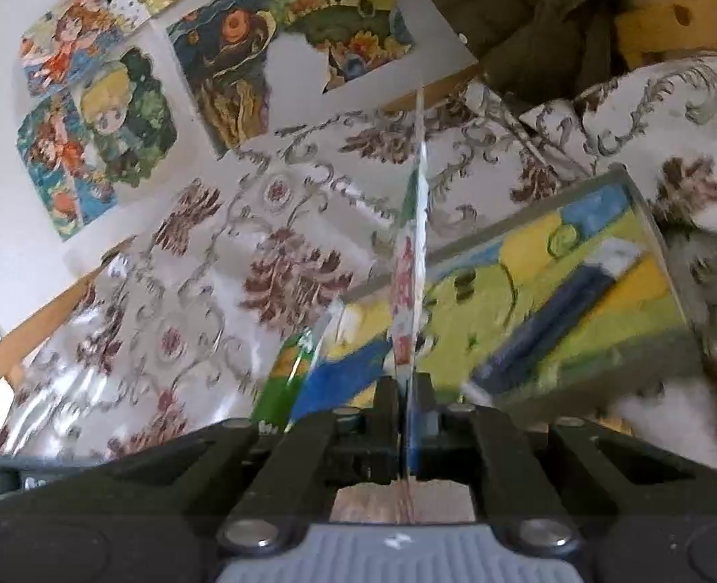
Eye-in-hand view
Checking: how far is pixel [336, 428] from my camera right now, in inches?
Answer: It's roughly 3.7 inches from the lens.
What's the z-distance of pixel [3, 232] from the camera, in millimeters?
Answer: 1279 millimeters, roughly.
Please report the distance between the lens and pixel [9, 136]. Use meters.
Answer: It's roughly 1.167 meters from the lens.
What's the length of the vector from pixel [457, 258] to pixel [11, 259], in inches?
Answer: Roughly 56.8 inches.
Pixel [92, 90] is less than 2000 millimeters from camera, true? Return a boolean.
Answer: true
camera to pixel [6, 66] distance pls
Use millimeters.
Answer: 1088 millimeters.
